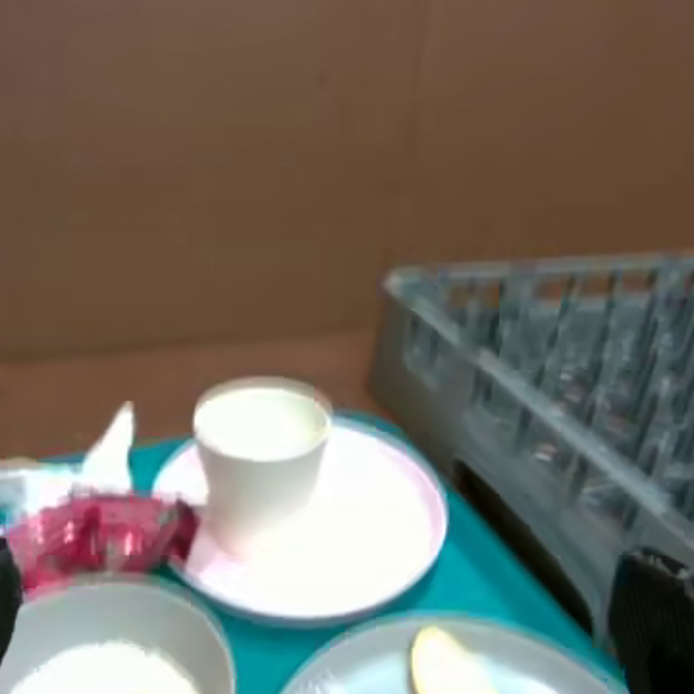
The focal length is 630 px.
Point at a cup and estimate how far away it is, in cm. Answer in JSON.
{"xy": [261, 415], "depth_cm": 38.6}
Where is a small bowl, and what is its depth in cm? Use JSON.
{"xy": [141, 613], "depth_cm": 29.7}
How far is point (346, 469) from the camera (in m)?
0.456
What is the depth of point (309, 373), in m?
0.610
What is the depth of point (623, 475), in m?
0.311
